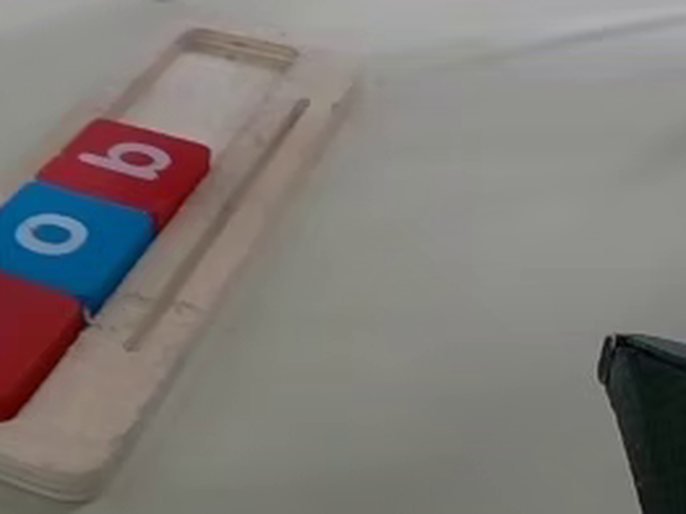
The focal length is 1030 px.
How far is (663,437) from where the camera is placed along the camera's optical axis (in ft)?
0.318

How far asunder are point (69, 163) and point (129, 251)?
3.2 centimetres

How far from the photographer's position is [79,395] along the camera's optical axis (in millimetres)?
164

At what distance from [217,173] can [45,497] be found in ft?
0.305

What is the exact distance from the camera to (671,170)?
0.877 ft

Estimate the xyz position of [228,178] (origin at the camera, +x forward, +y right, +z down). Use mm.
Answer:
(224, -25, -17)

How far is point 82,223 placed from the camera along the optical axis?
0.645 feet

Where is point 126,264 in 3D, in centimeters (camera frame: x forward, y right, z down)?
(19.1, -4.1, 0.2)

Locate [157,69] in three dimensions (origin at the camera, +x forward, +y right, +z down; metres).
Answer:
(0.262, -0.048, -0.048)

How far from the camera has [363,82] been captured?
0.281 meters

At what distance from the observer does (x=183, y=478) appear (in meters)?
0.162

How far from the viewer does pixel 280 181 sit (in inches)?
8.93

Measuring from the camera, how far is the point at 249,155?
0.233 meters

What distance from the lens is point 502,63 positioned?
30.3 centimetres
